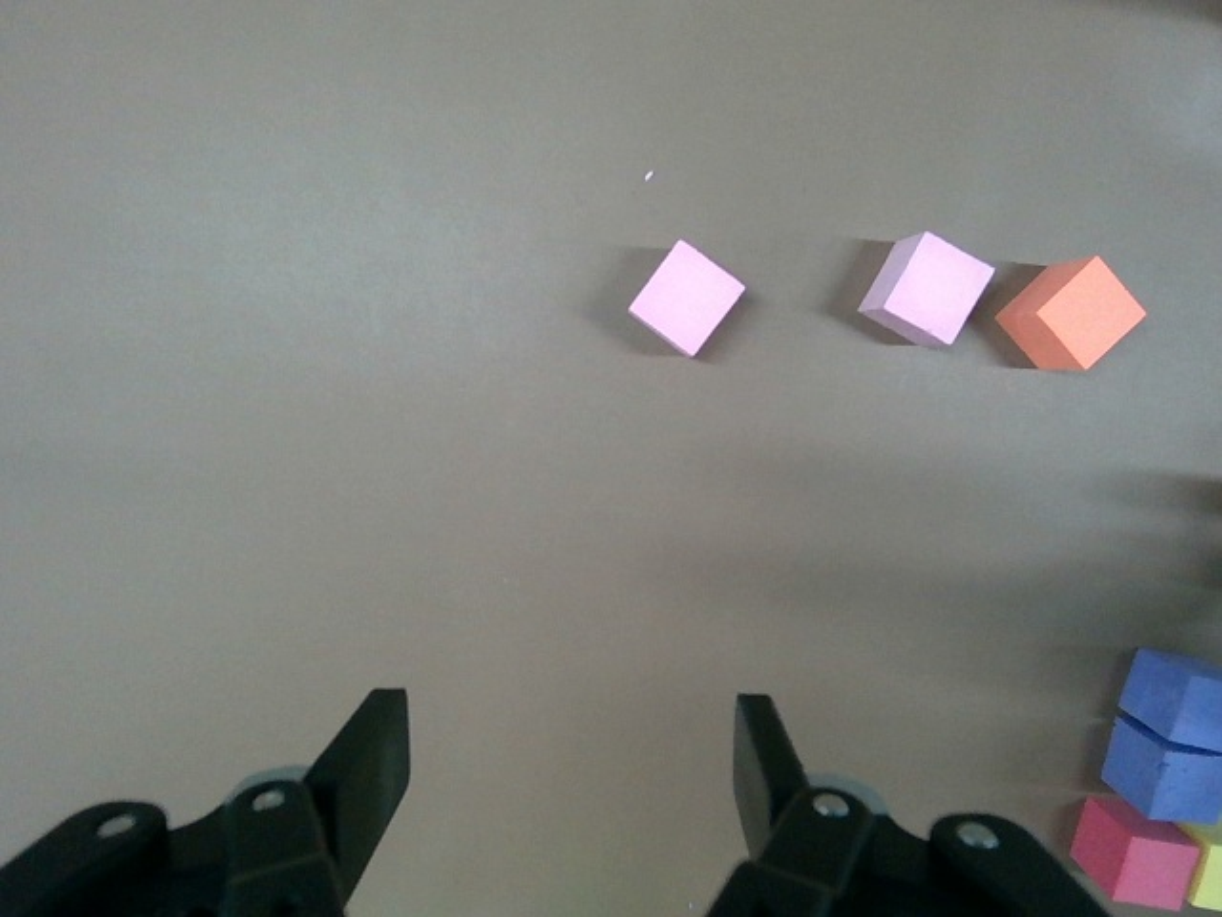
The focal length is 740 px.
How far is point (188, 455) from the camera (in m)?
0.615
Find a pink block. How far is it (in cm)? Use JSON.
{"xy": [690, 295], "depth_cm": 54.0}
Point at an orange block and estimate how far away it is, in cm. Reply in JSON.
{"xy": [1075, 310], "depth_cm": 54.4}
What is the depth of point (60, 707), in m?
0.647
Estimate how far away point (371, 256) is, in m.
0.592
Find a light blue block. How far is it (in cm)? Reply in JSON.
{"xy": [1173, 692], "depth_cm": 60.8}
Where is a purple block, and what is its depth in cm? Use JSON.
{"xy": [923, 297], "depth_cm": 54.3}
